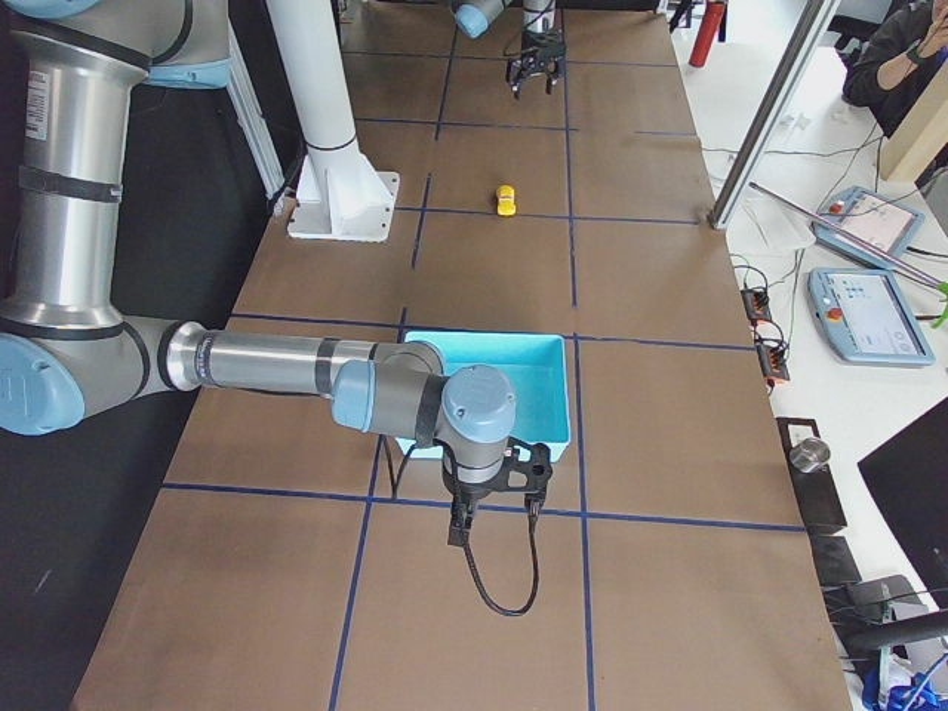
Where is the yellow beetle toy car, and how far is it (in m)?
(505, 193), 1.475 m
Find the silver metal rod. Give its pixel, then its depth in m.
(852, 236), 1.499 m
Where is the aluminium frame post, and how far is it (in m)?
(815, 22), 1.018 m
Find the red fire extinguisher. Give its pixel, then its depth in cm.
(699, 55), 208.6 cm
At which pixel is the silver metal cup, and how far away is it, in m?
(806, 455), 1.083 m
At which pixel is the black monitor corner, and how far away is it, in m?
(908, 473), 0.899 m
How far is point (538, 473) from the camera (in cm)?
67.0
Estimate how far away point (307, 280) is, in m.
1.341
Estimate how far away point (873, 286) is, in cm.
143.5
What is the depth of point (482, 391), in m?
0.549
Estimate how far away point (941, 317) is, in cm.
138.5
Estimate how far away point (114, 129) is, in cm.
57.0
